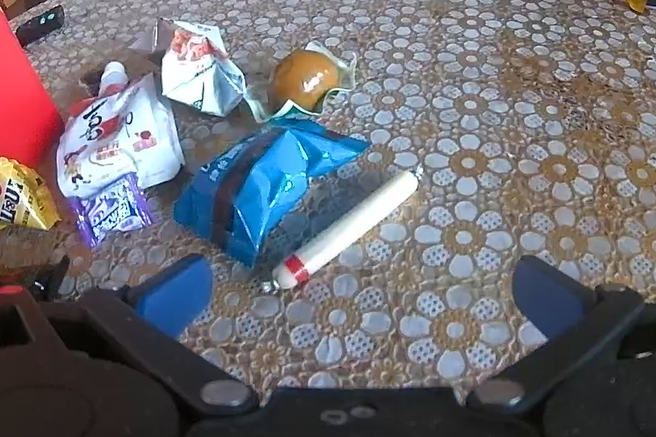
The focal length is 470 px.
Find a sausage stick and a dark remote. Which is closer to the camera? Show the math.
Sausage stick: pixel (350, 231), depth ≈ 20.4 cm
Dark remote: pixel (41, 22), depth ≈ 40.5 cm
Compare the depths: 20.4 < 40.5
Answer: sausage stick
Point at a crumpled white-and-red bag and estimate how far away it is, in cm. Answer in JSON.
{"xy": [200, 75], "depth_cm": 24.6}
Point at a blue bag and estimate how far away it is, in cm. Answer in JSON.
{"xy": [263, 188], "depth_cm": 19.5}
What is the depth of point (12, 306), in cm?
6.8
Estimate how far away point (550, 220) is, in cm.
20.6
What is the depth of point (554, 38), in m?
0.308
